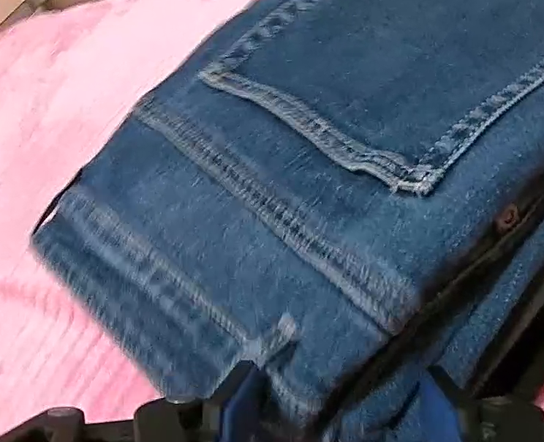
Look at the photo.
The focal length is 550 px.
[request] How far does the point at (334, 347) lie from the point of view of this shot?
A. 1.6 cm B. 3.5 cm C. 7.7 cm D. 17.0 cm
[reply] D
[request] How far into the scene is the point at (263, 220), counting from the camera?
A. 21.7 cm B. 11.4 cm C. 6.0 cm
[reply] A
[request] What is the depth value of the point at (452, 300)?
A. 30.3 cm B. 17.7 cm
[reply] B
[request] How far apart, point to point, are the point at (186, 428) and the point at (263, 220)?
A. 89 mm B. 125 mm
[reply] B
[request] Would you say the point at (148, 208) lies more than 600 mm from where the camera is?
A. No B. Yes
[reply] A
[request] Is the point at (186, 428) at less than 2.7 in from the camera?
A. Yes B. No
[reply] B
